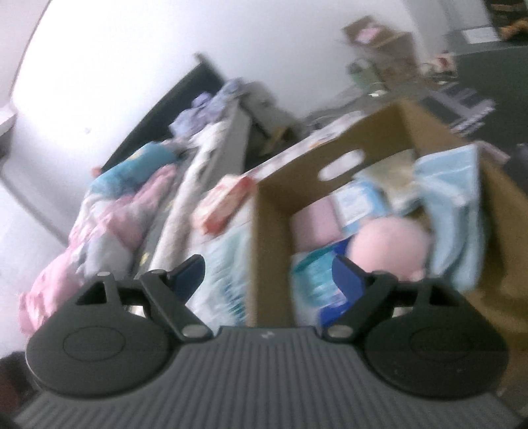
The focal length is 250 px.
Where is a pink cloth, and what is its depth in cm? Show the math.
Position in the image: (313, 224)
Edge pixels: (291, 232), (337, 217)
Size in the image = √((337 - 291)² + (232 - 217)²) = 48 px
Real size ≈ 8.3 cm
Distance = focal length · real size / size in the image = 250 · 8.3 / 48 = 43.2 cm
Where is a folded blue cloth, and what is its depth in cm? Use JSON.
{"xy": [459, 211], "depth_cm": 18.4}
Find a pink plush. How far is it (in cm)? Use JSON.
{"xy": [389, 244], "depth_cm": 24.1}
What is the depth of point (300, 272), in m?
0.323
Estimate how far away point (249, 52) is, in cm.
162.4
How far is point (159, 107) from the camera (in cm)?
183.9
